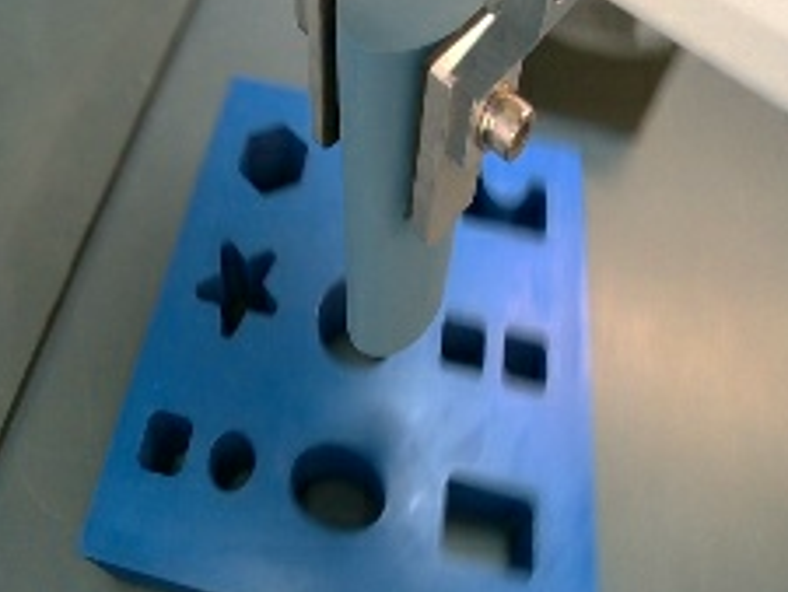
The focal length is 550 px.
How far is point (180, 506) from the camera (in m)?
0.25
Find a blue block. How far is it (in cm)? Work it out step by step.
Pixel: (432, 502)
Opposite edges: (160, 312), (588, 431)
Size in the image = √((588 - 160)² + (431 - 312)²) = 444 px
True size ≈ 22.3 cm
Depth = focal length × true size / size in the image = 550 × 22.3 / 444 = 27.6 cm
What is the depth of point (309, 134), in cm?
34.4
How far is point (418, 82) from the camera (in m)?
0.12
